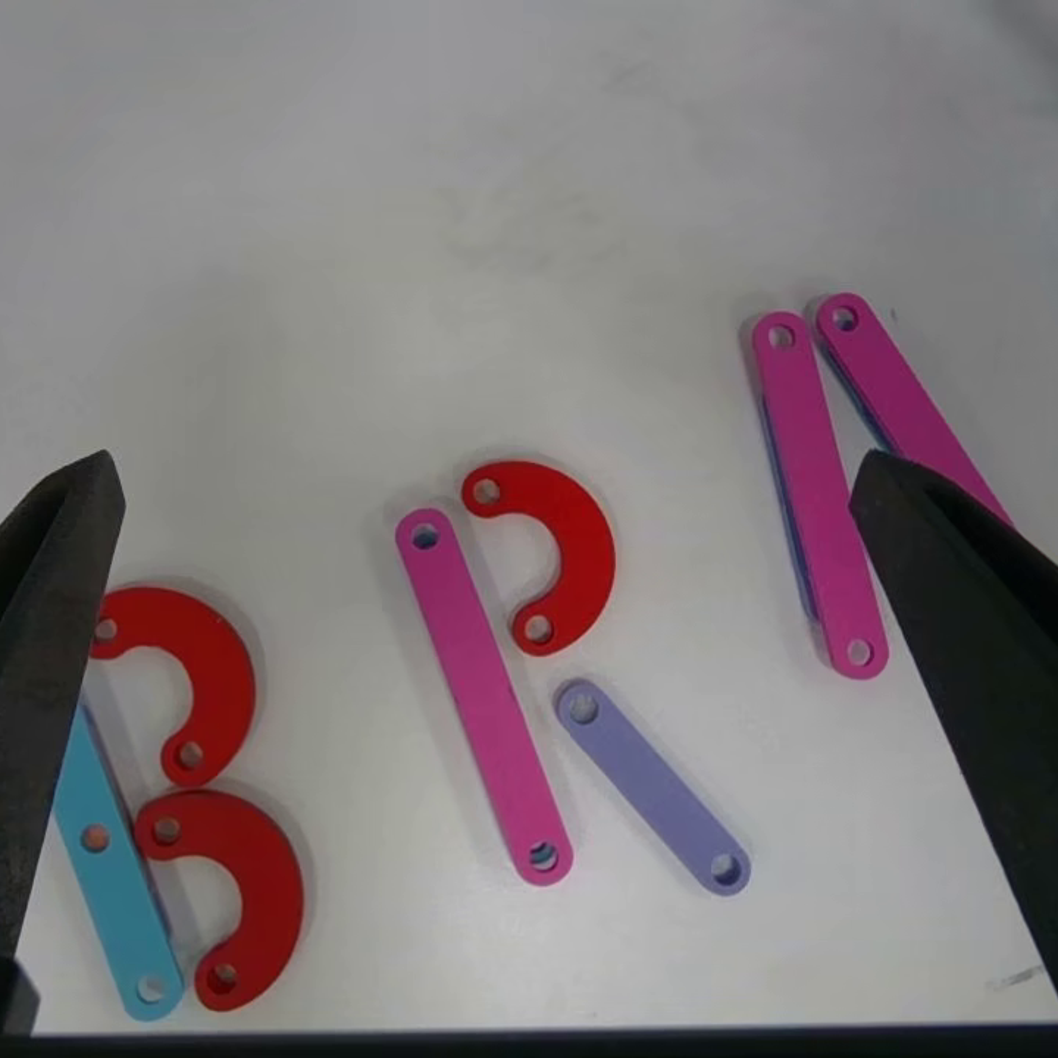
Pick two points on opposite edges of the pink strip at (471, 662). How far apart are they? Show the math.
Real span: about 13.0 cm
Edge pixels: (416, 512), (552, 881)
Apparent span = sqrt((552 - 416)^2 + (881 - 512)^2) = 393 px
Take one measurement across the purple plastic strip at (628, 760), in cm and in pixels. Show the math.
Real span: about 9.1 cm
Edge pixels: (562, 686), (741, 889)
Apparent span = sqrt((741 - 562)^2 + (889 - 686)^2) = 271 px
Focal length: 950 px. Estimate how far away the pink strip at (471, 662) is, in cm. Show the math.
Depth = focal length * real span / apparent span = 950 * 13.0 / 393 = 31.4 cm
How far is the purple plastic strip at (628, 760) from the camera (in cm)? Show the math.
Depth = focal length * real span / apparent span = 950 * 9.1 / 271 = 31.9 cm
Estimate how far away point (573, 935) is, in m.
0.32
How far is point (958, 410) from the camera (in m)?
0.34
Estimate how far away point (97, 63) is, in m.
0.35
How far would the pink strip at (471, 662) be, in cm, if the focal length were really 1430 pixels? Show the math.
Depth = focal length * real span / apparent span = 1430 * 13.0 / 393 = 47.3 cm
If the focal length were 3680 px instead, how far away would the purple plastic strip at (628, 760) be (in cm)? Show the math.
Depth = focal length * real span / apparent span = 3680 * 9.1 / 271 = 123.6 cm
